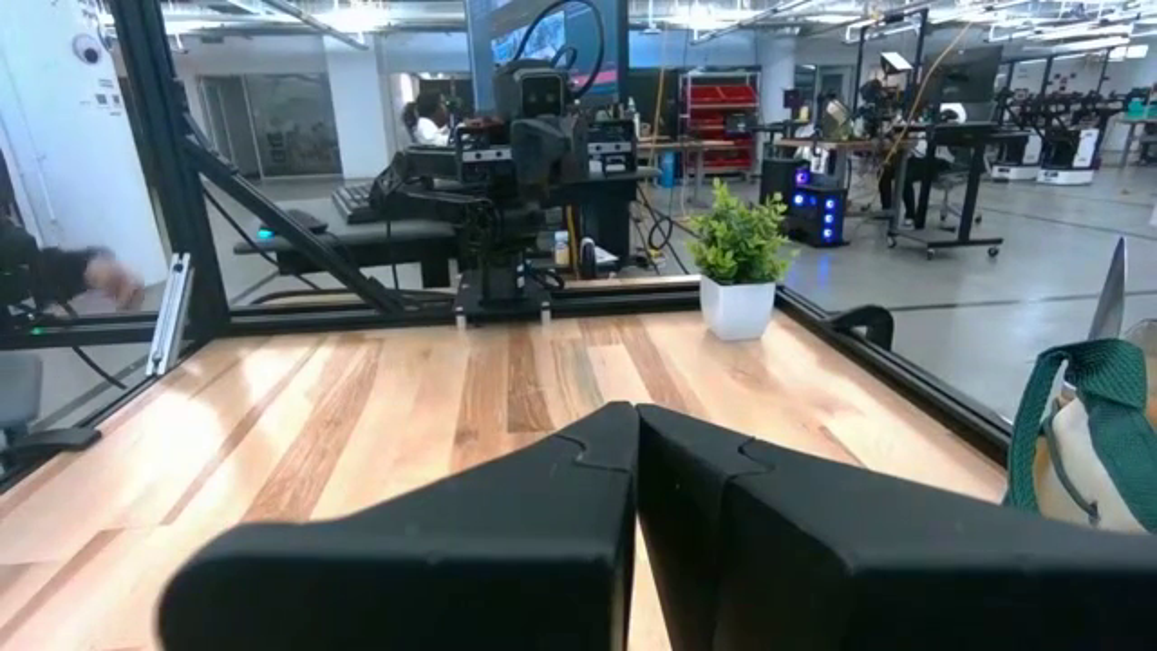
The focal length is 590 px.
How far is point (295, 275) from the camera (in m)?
0.883
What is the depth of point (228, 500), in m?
0.408
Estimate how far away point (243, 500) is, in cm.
40.8
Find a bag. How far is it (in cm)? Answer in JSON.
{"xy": [1081, 452], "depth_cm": 22.6}
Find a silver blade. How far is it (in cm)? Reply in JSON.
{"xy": [1110, 304], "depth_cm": 27.1}
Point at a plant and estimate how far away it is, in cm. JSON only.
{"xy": [742, 259], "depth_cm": 63.1}
